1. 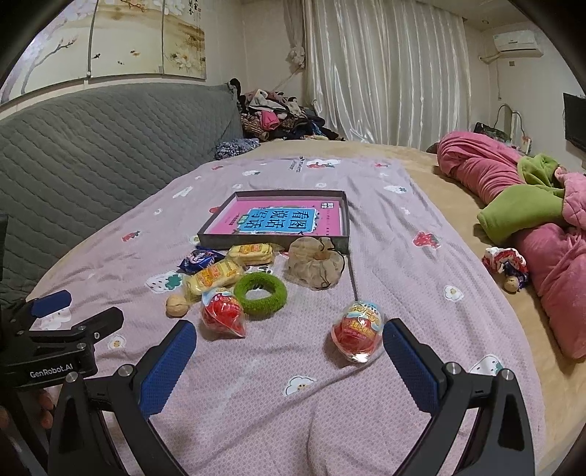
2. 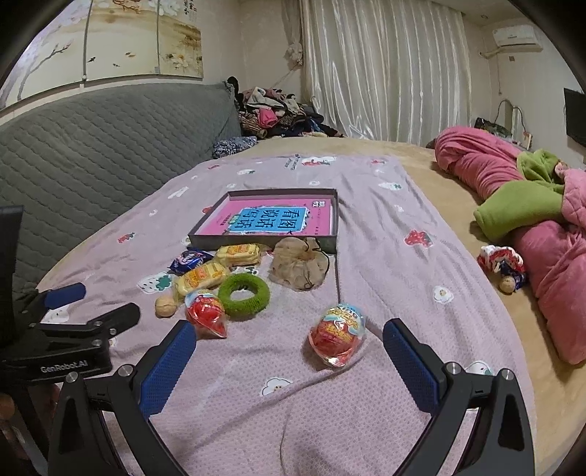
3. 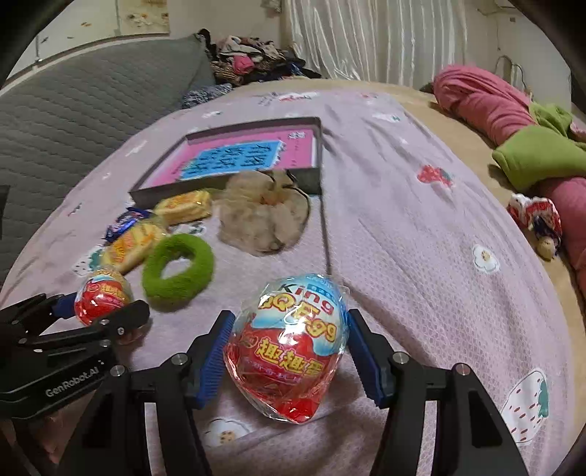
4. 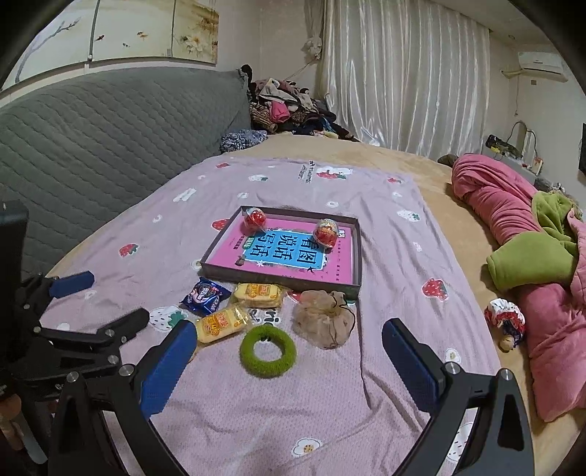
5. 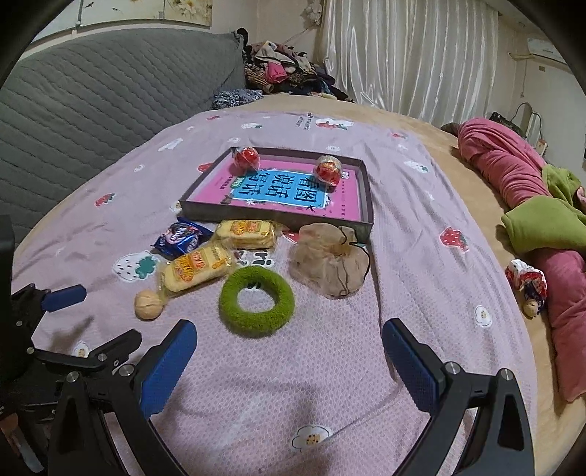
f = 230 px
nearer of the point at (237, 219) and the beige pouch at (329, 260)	beige pouch at (329, 260)
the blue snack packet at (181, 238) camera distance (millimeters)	274
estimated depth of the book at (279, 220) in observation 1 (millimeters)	512
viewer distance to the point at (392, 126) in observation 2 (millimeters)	2160
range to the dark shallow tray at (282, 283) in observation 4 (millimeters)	392
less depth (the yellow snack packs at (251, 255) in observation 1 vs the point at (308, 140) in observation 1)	yellow snack packs at (251, 255) in observation 1
